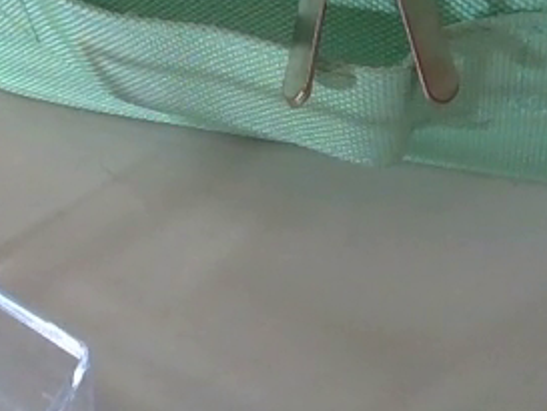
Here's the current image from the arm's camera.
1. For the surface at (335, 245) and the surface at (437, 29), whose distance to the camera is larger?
the surface at (335, 245)
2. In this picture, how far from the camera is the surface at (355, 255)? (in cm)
21.0cm
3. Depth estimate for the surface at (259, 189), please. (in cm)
22.6cm
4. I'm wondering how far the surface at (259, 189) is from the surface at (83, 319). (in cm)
6.1cm
